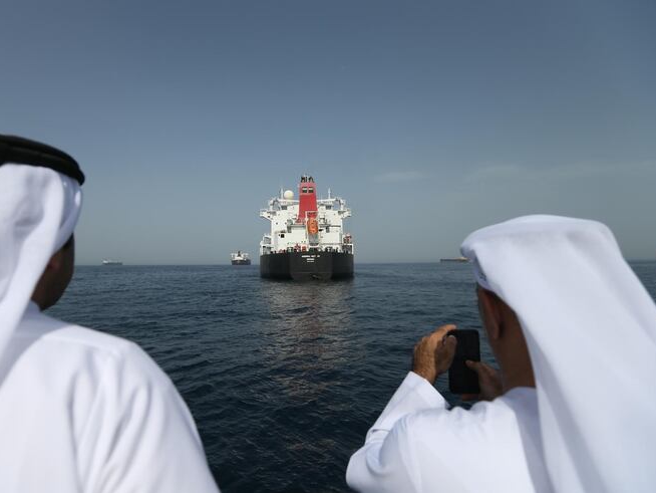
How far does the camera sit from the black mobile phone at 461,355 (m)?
0.831 metres or so.

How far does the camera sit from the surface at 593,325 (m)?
0.732 metres or so.

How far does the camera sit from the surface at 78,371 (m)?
0.709 metres or so.

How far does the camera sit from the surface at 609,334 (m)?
0.730 metres or so.

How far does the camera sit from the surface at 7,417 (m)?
0.702 metres or so.

